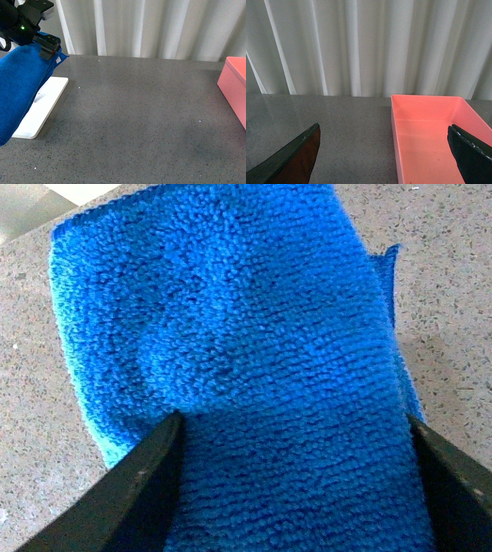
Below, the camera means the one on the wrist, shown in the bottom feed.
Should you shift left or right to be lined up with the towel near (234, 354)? Left!
